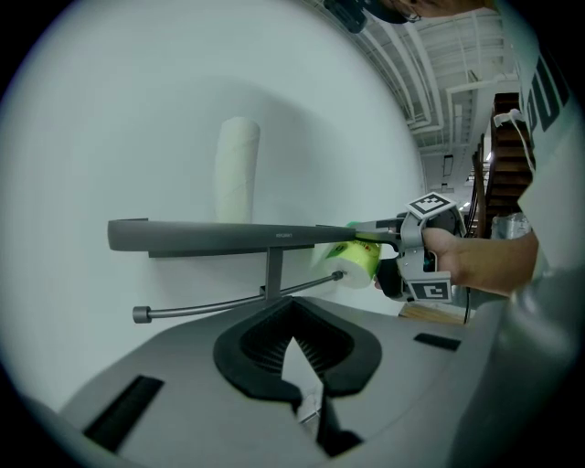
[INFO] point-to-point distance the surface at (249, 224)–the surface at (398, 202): 76 centimeters.
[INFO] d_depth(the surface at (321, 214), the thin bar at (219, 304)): 16 centimeters.
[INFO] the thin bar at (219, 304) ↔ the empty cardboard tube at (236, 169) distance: 13 centimeters.
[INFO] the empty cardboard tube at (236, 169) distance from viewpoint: 11 centimeters.
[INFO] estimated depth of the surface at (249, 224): 11 centimeters.
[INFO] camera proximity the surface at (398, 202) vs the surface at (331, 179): The surface at (331, 179).
